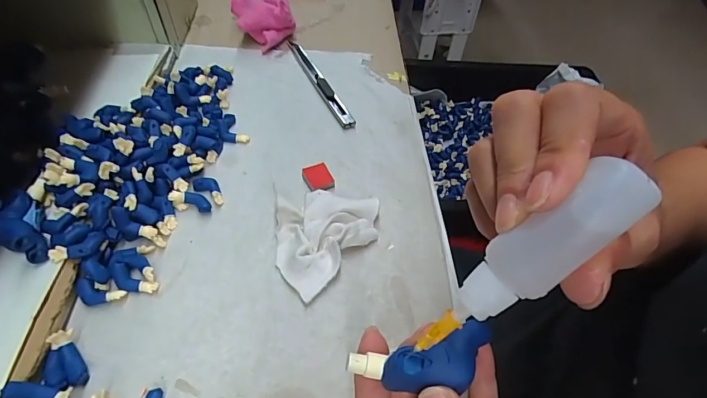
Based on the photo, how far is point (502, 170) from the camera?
145mm

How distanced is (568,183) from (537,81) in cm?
65.1

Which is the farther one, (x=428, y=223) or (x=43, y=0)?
(x=43, y=0)

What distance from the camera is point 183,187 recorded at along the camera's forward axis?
0.281m

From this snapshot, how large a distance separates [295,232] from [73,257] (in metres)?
0.128

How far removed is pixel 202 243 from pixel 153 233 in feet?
0.100

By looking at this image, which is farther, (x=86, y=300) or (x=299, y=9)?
(x=299, y=9)

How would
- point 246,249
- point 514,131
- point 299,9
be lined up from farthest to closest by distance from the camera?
point 299,9 > point 246,249 > point 514,131

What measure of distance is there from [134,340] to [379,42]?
13.98 inches

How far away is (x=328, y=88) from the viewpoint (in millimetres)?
355

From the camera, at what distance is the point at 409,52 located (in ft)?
4.306

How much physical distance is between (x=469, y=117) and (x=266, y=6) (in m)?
0.418

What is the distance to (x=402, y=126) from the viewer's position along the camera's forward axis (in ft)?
1.136

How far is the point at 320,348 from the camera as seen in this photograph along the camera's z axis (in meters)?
0.231

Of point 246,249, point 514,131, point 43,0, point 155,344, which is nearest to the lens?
point 514,131

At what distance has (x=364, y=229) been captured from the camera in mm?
269

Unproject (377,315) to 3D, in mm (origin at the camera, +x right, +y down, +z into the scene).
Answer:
(15, 70, 245)

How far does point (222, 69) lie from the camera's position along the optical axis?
1.183 feet

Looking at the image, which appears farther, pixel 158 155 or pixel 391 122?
pixel 391 122

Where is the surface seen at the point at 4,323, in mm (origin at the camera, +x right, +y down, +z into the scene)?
(-180, 64, 210)

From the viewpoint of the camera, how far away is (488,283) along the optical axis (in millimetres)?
137

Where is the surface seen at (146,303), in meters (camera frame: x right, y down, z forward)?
(-0.123, 0.062, 0.242)

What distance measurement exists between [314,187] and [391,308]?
0.106 m
